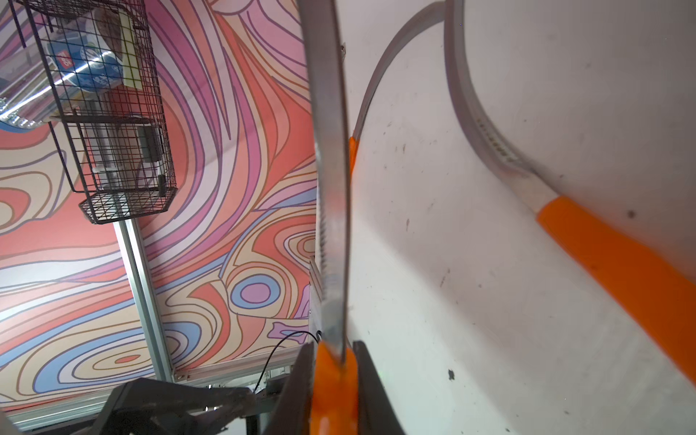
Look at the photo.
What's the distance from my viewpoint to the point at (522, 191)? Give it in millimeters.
Somewhere near 126 millimeters.
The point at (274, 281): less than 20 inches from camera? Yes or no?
No
